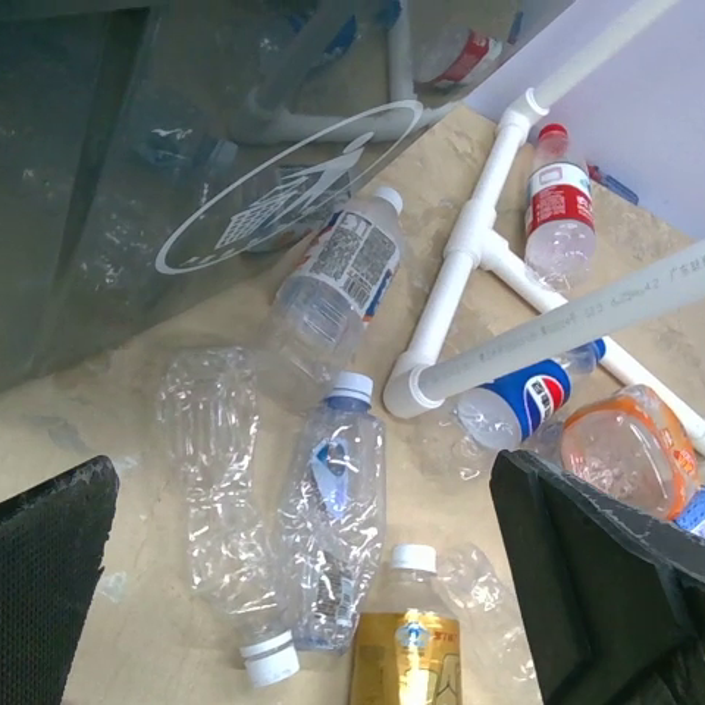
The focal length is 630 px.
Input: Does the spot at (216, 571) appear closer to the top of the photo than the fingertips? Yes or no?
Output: No.
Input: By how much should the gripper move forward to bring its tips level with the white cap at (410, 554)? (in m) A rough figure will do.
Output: 0.10 m in the pointing direction.
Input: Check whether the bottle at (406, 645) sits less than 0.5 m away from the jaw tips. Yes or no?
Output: yes
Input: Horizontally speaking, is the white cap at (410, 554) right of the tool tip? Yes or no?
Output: yes
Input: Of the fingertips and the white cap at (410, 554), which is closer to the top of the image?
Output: The fingertips are nearer the top of the image than the white cap at (410, 554).
